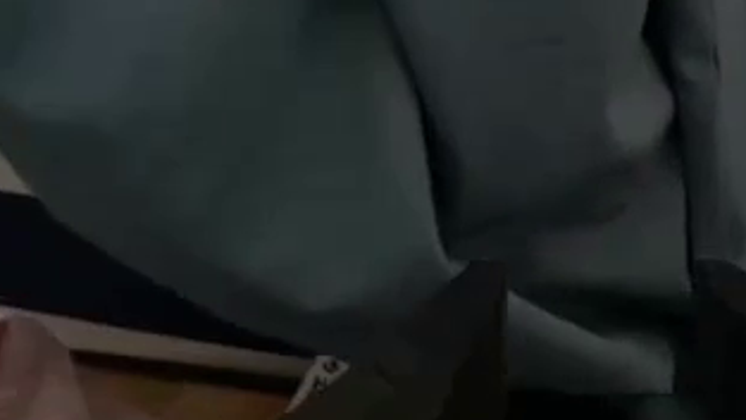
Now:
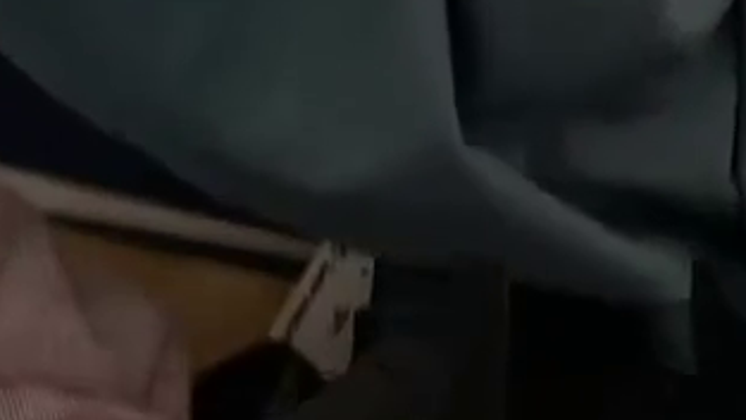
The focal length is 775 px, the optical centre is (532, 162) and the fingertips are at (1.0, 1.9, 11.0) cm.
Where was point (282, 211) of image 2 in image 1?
[282, 328]
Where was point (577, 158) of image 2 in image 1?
[548, 265]
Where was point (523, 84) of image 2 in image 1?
[492, 200]
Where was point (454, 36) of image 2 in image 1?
[433, 164]
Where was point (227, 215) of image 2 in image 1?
[228, 342]
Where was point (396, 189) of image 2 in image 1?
[385, 301]
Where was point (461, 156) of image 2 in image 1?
[444, 268]
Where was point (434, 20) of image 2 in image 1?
[417, 152]
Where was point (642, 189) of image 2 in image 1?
[610, 289]
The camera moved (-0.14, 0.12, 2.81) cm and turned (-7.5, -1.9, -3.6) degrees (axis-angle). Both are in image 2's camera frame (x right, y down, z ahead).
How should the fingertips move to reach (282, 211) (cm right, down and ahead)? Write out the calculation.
Match in image 1: (282, 328)
Lens distortion: small
With the camera's turn undone = (282, 328) rotated by (7.5, 1.9, 3.6) degrees = (308, 208)
Parallax in x = 308 − 282 = 26 px
Pixels from centre = 308 − 532 = -224 px
Depth = (focal length × move right − pixels from centre × move ahead) / parallax = (775 × (-0.14) − (-224) × 2.81) / 26 = (-108.5 − (-629.44)) / 26 = 520.94 / 26 = 20.0 cm
Right of the camera = (x − centre x) × depth / focal length = (282 − 532) × 20.0 / 775 = -6.5 cm
Down from the camera = (y − centre y) × depth / focal length = (211 − 162) × 20.0 / 775 = 1.3 cm
Offset = (right, down, depth) − fingertips = (-6.5, 1.3, 20.0) − (1.0, 1.9, 11.0) = (-7.5, -0.6, 9.0) cm
Is that point where the fingertips would close? no
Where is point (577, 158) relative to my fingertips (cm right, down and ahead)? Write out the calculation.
Match in image 1: (548, 265)
Lens distortion: small
With the camera's turn undone = (548, 265) rotated by (7.5, 1.9, 3.6) degrees = (570, 165)
Parallax in x = 570 − 577 = -7 px, too small to triangulate
Estimated depth ≈ 24.3 cm
Right of the camera = (x − centre x) × depth / focal length = (577 − 532) × 24.3 / 775 = 1.4 cm
Down from the camera = (y − centre y) × depth / focal length = (158 − 162) × 24.3 / 775 = -0.1 cm
Offset = (right, down, depth) − fingertips = (1.4, -0.1, 24.3) − (1.0, 1.9, 11.0) = (0.4, -2.0, 13.3) cm
Is that point where the fingertips would close? no
